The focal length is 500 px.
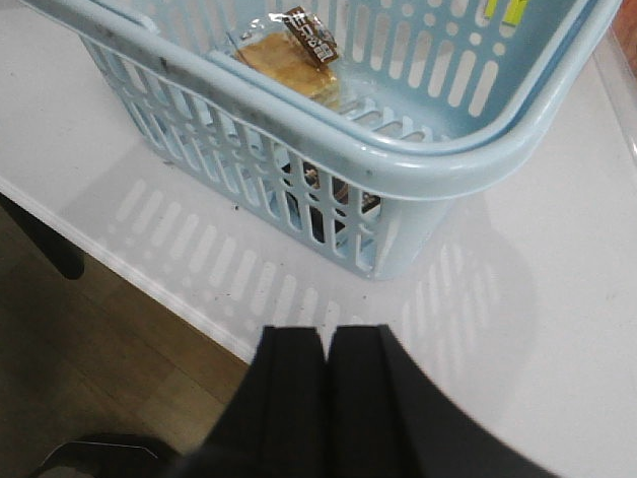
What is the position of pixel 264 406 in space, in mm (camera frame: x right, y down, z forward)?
(-9, 28, 85)

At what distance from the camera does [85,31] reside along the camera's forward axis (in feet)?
0.815

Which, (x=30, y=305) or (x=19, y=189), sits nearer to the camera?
(x=19, y=189)

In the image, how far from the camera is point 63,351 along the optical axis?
1.183 meters

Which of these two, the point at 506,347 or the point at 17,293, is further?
the point at 17,293

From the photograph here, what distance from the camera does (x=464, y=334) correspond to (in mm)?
353

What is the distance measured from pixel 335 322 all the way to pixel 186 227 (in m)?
0.140

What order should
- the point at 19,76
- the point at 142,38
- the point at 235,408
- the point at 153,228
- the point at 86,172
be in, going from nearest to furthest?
the point at 235,408 < the point at 142,38 < the point at 153,228 < the point at 86,172 < the point at 19,76

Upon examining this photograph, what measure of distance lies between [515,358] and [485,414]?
0.147 feet

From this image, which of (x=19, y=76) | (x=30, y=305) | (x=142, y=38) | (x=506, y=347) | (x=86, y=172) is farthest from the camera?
(x=30, y=305)

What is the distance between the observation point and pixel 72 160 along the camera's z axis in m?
0.428

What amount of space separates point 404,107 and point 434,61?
0.055 meters

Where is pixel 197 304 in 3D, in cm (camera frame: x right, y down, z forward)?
(-8.8, 4.8, 36.5)

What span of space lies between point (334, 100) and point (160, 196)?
0.537 feet

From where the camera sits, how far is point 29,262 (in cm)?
129.6

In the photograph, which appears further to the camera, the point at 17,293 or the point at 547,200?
the point at 17,293

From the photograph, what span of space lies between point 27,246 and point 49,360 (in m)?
0.331

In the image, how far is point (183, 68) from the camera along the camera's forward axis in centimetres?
22.1

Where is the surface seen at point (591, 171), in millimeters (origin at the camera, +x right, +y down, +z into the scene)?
(228, -57, 420)

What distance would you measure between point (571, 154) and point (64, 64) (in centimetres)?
47.5

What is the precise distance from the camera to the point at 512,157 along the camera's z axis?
0.660ft

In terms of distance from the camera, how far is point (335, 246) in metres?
0.348

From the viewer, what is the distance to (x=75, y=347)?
46.79 inches
